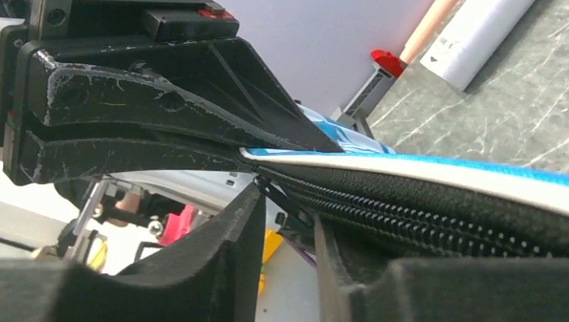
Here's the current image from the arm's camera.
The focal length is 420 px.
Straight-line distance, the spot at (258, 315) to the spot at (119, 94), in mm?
approx. 676 mm
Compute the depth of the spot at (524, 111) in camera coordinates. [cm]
approx. 41.3 cm
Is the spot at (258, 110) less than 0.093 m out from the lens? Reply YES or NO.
NO
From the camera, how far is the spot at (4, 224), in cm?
approx. 308.3 cm
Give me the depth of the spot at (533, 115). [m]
approx. 0.401 m
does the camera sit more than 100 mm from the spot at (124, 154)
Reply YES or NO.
YES
